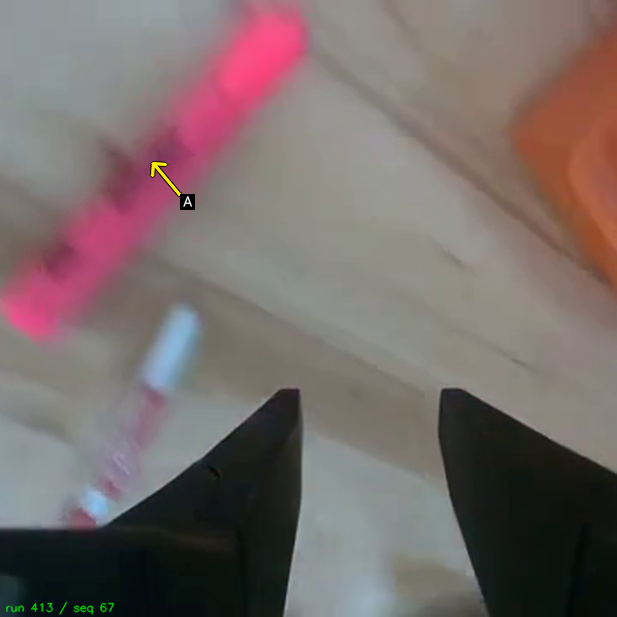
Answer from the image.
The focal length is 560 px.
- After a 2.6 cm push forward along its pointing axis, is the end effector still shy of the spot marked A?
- Yes
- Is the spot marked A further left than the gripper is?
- Yes
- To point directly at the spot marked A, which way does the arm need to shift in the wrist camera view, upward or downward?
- Up
